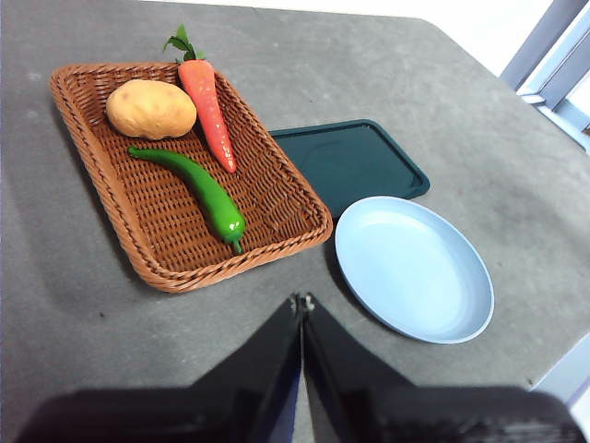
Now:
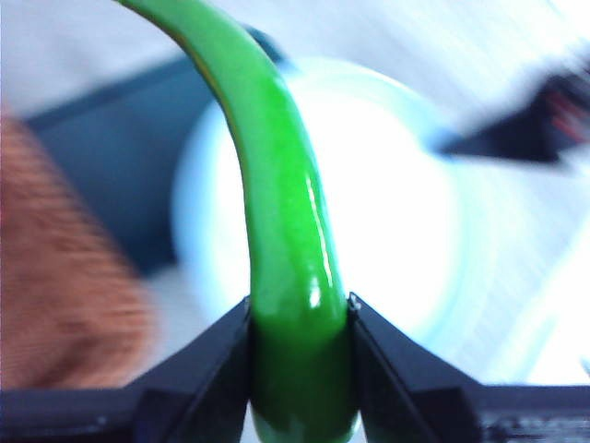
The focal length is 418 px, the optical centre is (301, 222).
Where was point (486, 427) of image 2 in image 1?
on the gripper
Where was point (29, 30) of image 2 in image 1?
[246, 98]
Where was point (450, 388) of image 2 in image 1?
on the gripper
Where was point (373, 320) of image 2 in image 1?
on the gripper
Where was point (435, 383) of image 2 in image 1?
on the gripper
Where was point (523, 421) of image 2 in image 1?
on the gripper
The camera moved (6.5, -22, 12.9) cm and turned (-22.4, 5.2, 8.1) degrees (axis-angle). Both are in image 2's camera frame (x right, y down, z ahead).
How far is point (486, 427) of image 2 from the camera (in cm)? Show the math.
Match in image 1: it moves with the camera, so can't triangulate
Estimated depth ≈ 6.3 cm
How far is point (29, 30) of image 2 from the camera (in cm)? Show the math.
Match in image 1: (246, 98)
Lens distortion: small
Without the rotation = (246, 98) rotated by (22.4, -5.2, -8.1) degrees = (154, -105)
Disparity in y = -105 - 30 = -135 px
Pixels from centre = -105 - 222 = -327 px
Depth = (focal length · move down - pixels from centre · move ahead) / disparity = (418 · (-22) - (-327) · 12.9) / (-135) = (-9196 - (-4218.3)) / (-135) = -4977.7 / (-135) = 36.9 cm
